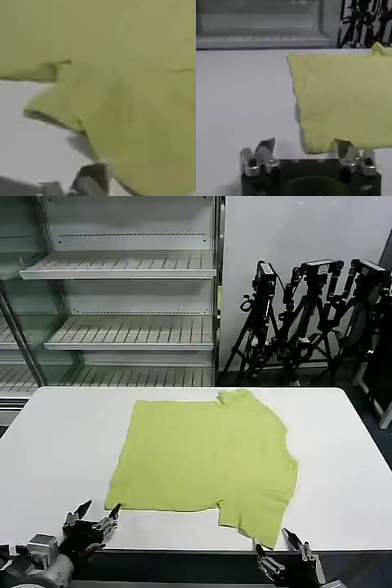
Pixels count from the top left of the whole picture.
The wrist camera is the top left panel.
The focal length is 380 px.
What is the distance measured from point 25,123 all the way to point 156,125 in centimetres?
9.5

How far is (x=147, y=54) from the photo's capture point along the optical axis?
35.1 cm

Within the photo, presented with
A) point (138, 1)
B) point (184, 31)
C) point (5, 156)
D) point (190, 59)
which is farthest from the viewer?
point (138, 1)

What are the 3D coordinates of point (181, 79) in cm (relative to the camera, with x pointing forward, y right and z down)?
(29.4, 6.7, -1.5)

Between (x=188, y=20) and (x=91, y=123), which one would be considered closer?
(x=91, y=123)

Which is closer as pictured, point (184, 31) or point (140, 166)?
point (140, 166)

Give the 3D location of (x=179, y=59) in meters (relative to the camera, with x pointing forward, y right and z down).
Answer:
(0.335, 0.074, -0.035)

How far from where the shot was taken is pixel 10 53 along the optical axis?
0.374 meters

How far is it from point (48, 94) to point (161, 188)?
12.7 centimetres

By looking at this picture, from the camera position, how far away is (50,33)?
40.6 centimetres

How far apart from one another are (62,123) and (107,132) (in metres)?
0.041

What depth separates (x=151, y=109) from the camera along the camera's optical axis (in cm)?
26.2

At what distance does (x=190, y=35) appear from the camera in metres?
0.380

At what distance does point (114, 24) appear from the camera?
0.421m

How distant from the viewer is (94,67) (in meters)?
0.329

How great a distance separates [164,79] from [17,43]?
0.164m

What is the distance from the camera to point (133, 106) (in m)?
0.265
